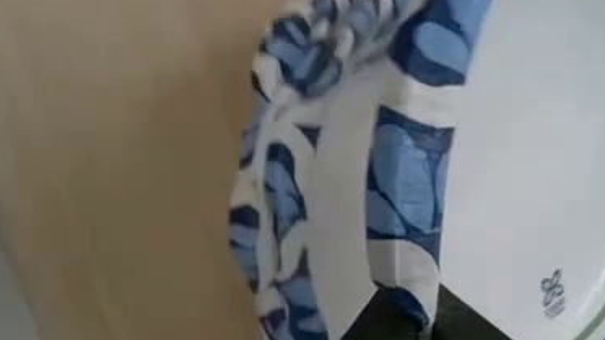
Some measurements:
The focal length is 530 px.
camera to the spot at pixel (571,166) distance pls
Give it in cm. 16.2 centimeters
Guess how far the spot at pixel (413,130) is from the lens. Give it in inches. 3.2 inches
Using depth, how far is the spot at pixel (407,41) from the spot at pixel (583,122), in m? 0.110 meters
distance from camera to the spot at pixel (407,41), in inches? 3.2 inches
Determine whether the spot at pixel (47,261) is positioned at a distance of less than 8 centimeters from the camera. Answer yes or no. no
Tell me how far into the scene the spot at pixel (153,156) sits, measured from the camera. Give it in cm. 17.2 centimeters
